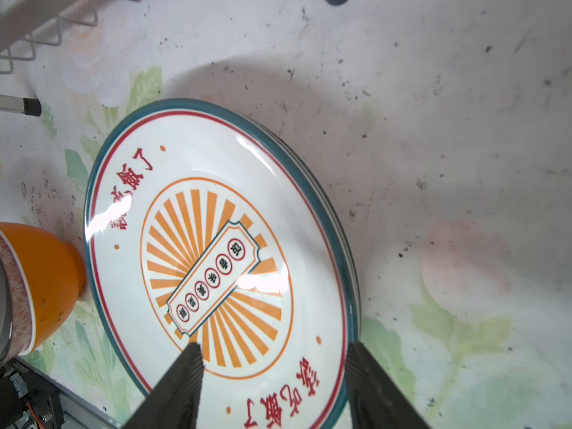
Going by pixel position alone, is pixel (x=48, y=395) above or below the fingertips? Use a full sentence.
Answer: In the photo, pixel (x=48, y=395) is below the fingertips.
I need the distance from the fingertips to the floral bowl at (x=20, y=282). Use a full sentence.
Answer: The floral bowl at (x=20, y=282) is located 23.2 centimeters from the end effector's fingertips.
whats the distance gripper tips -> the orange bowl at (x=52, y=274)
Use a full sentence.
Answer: Measured at the fingertips, my distance to the orange bowl at (x=52, y=274) is 24.0 centimeters.
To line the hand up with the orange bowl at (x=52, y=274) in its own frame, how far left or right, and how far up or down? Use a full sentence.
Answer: Aligning the claw with the orange bowl at (x=52, y=274) in gripper coordinates takes 19.3 centimeters left and 6.9 centimeters down.
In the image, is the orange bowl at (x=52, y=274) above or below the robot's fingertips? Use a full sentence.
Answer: The orange bowl at (x=52, y=274) appears above the robot's fingertips in the image.
